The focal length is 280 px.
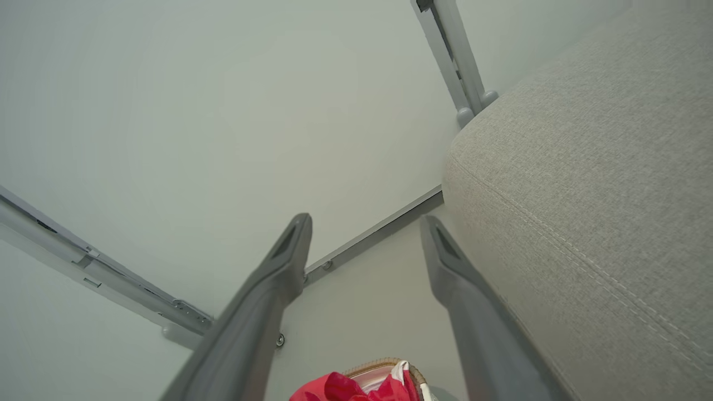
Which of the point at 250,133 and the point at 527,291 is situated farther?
the point at 250,133

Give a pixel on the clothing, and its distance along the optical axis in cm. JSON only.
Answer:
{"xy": [345, 386], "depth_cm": 41.4}

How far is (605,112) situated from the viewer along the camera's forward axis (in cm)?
24.4

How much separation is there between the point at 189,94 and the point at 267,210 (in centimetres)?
31.4

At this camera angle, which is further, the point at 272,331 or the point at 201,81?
the point at 201,81

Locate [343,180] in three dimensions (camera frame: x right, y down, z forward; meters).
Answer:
(-0.033, -0.049, 0.705)

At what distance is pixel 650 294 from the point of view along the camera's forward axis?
0.530 ft

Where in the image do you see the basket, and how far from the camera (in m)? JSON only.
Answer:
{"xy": [379, 366], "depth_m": 0.423}

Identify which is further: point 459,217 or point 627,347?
point 459,217

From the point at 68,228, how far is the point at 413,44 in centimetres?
92.4

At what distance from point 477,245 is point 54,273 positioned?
83.1cm

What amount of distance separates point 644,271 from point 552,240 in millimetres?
64

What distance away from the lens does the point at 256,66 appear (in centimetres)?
54.8

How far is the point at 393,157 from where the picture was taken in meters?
0.694

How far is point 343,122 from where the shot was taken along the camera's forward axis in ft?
2.076

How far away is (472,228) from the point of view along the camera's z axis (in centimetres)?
35.4

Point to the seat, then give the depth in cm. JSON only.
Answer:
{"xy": [585, 166], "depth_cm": 22.8}

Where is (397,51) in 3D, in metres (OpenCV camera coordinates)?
(0.088, -0.317, 0.577)

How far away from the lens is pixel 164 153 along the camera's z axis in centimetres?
59.9

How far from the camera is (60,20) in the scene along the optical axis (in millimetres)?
441
